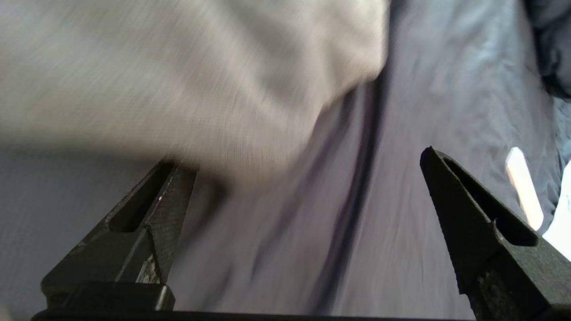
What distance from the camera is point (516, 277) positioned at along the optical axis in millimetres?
69

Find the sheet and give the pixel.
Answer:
(424, 89)

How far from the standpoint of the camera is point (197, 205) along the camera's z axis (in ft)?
0.48

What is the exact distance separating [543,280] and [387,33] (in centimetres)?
22.6

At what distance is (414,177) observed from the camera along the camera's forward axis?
0.838 ft

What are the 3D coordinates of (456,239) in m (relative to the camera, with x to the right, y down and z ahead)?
(0.055, 0.025, 0.092)

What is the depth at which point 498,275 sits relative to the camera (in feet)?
0.24

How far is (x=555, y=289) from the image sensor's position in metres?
0.06

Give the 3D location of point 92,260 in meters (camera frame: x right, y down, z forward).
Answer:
(-0.044, 0.022, 0.064)

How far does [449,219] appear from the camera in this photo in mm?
96

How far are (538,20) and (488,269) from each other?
2.506ft

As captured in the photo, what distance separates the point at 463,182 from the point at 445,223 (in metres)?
0.01

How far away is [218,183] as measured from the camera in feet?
0.51

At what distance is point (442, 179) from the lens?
102mm
